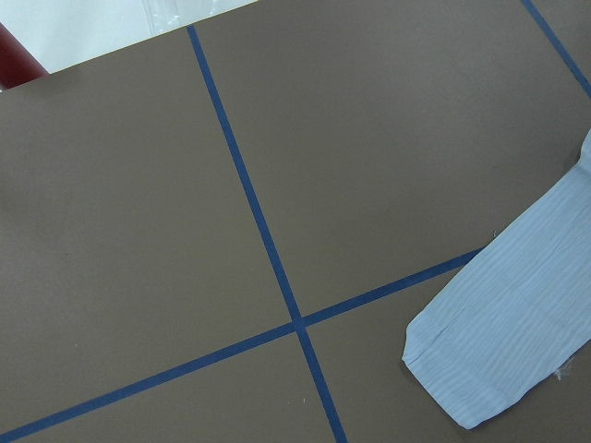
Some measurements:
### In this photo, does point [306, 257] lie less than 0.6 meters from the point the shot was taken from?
yes

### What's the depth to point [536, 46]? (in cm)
50.9 centimeters

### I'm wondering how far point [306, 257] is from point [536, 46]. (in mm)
375 millimeters

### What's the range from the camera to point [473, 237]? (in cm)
44.6 centimeters

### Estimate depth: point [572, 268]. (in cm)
42.8 centimeters

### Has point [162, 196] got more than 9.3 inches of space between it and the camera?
yes

